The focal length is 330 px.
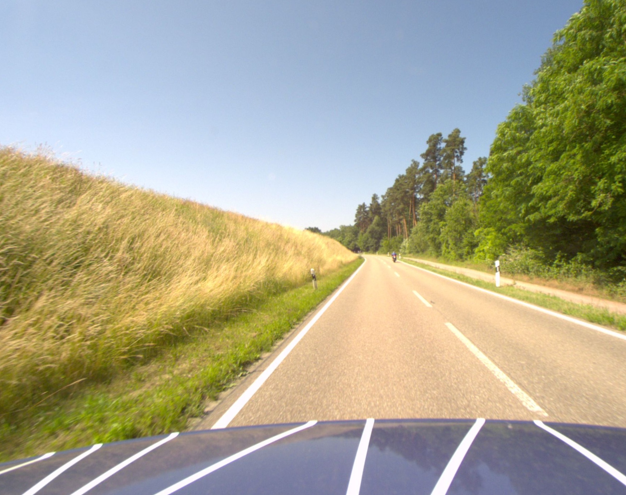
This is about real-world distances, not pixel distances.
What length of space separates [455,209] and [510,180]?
2404 centimetres

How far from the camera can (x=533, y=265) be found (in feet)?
62.4

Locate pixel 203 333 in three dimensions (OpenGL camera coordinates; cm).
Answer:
(-217, -180, -732)

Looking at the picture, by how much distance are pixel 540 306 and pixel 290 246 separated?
1895 centimetres

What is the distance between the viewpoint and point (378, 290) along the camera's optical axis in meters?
13.8

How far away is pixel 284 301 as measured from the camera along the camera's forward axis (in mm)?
11506

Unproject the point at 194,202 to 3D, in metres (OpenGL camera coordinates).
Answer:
(-6.93, 2.70, -21.80)

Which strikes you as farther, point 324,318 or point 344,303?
point 344,303

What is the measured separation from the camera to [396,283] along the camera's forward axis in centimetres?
1649

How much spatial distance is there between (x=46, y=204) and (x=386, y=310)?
823cm

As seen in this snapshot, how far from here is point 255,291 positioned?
34.7 feet

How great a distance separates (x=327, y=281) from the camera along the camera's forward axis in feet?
60.6

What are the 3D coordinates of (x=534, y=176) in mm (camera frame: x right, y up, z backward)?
(11548, 3704, -15275)

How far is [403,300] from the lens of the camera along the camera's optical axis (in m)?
10.7

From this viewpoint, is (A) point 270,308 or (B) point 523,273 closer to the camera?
(A) point 270,308

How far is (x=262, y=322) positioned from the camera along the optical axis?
8189 millimetres

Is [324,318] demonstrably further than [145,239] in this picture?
No

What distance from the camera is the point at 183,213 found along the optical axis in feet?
57.8

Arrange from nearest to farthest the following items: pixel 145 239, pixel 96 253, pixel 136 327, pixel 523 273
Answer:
1. pixel 136 327
2. pixel 96 253
3. pixel 145 239
4. pixel 523 273

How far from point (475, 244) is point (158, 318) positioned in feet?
123

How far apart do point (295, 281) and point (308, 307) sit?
562 cm

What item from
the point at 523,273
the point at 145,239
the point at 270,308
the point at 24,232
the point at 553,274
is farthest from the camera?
the point at 523,273

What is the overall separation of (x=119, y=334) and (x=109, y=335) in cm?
13
